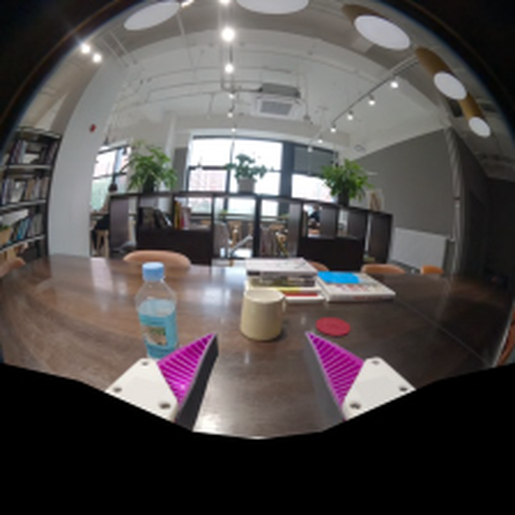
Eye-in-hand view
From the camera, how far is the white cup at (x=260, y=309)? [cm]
37.6 centimetres or so.
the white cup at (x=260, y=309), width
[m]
0.078 metres wide.
